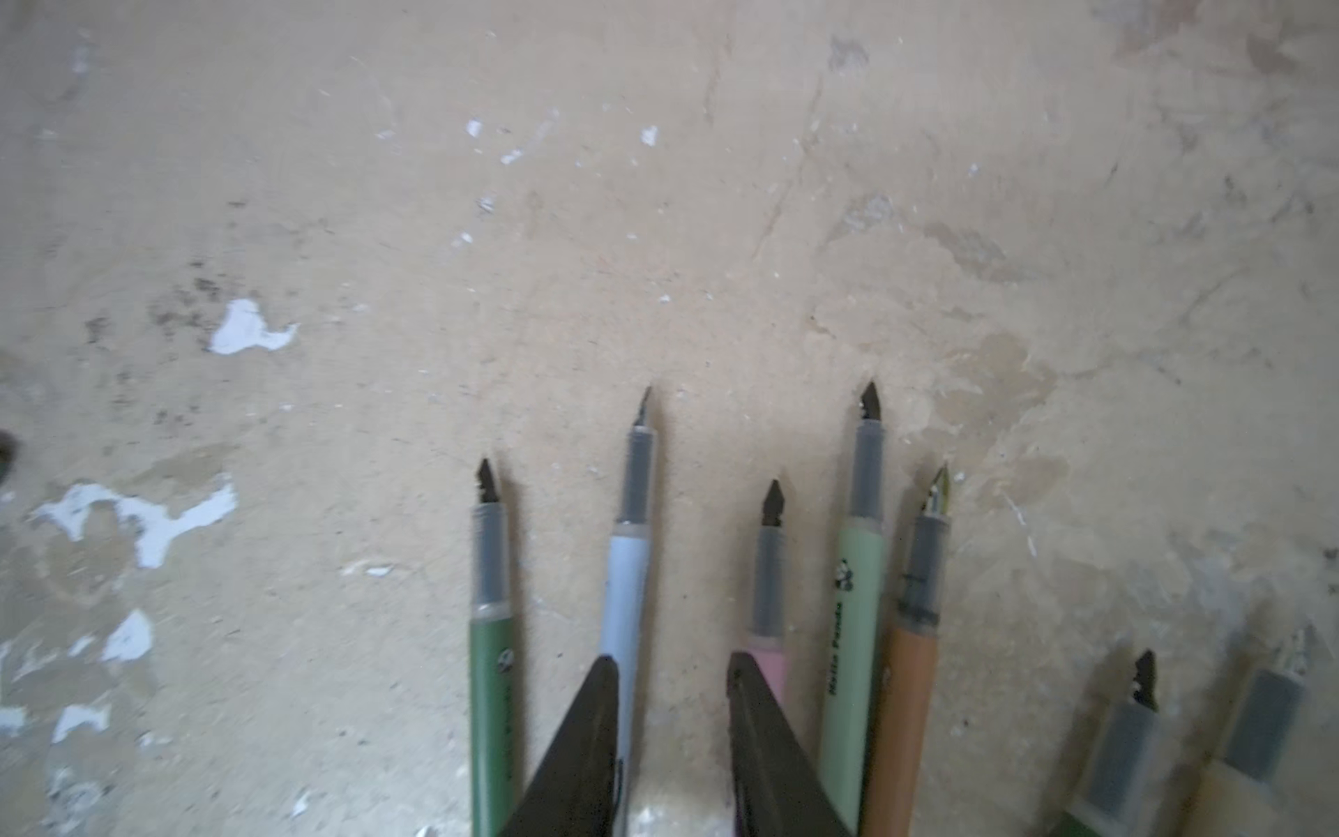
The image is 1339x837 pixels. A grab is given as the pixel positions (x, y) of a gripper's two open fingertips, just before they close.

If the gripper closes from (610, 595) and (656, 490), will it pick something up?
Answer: No

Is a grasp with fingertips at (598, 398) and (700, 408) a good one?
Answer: No

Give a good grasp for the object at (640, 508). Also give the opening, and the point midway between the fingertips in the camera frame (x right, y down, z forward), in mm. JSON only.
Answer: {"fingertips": [[580, 527], [690, 539]], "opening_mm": 33, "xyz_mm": [-10, 33, 141]}

